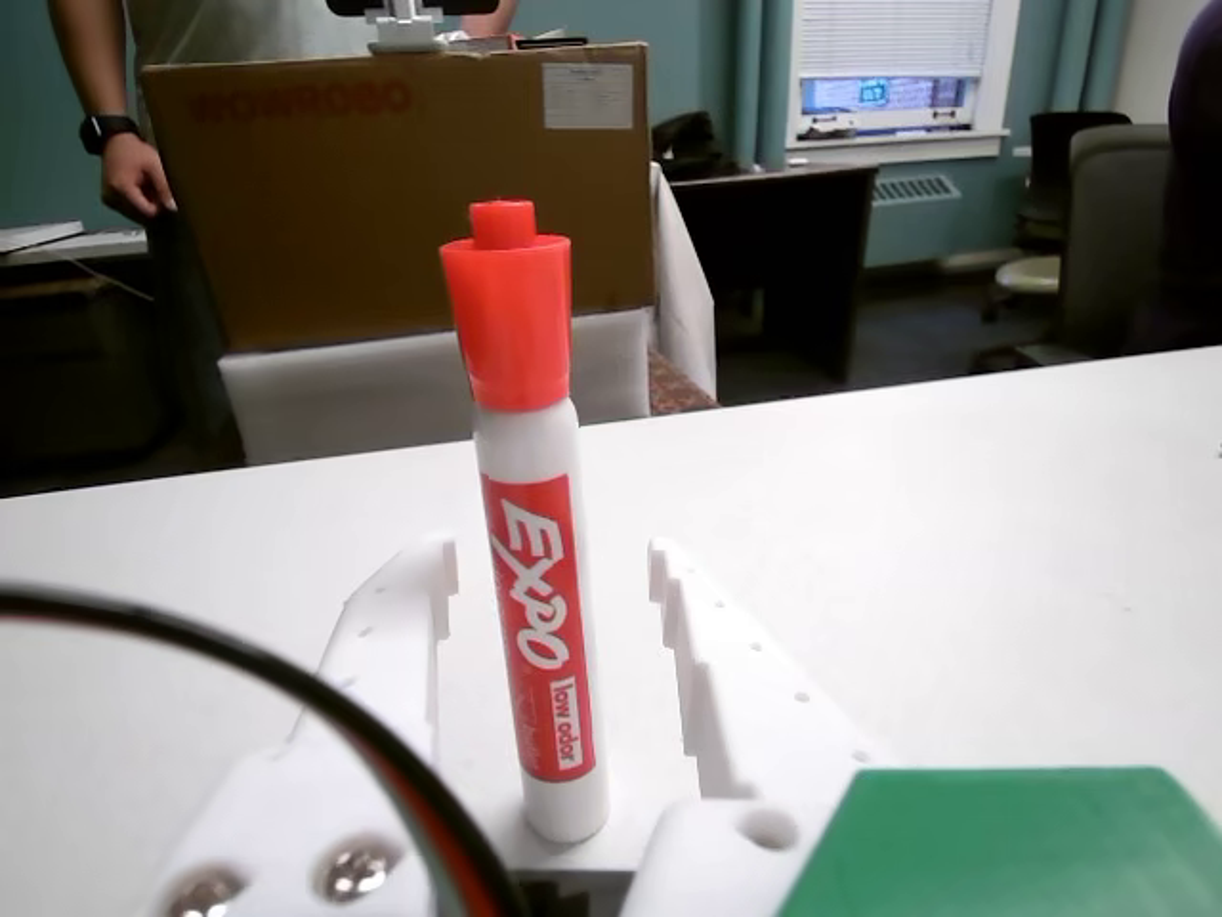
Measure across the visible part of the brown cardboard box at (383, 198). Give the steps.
True size ≈ 38.4 cm
Edges: (181, 210), (649, 184)
Size in the image = sqrt((649 - 181)^2 + (210 - 184)^2) = 469 px
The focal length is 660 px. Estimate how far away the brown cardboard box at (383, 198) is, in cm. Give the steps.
Distance from the camera = focal length * true size / size in the image = 660 * 38.4 / 469 = 54.0 cm
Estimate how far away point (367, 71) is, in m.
0.51
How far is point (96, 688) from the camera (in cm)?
18.7
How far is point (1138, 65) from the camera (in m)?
2.84
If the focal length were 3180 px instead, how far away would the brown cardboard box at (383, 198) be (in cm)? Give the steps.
Distance from the camera = focal length * true size / size in the image = 3180 * 38.4 / 469 = 260.4 cm
